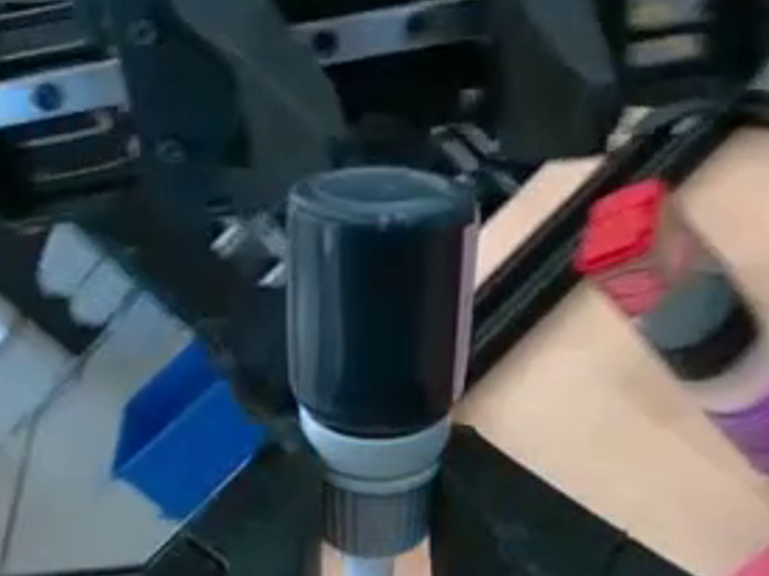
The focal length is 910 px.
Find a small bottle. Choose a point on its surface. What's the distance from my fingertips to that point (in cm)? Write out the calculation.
Where the fingertips would meet: pixel (365, 460), depth ≈ 10.9 cm
Small bottle: pixel (650, 261), depth ≈ 50.4 cm
Ahead = object depth - fingertip depth = 50.4 - 10.9 = 39.5 cm
Right of the fingertips ≈ 19.7 cm
Down from the fingertips ≈ -4.4 cm
Distance = √(ahead² + right² + down²) = √(39.5² + 19.7² + (-4.4)²) = 44.4 cm
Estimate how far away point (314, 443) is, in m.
0.097
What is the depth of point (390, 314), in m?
0.086
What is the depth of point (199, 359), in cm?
266.2
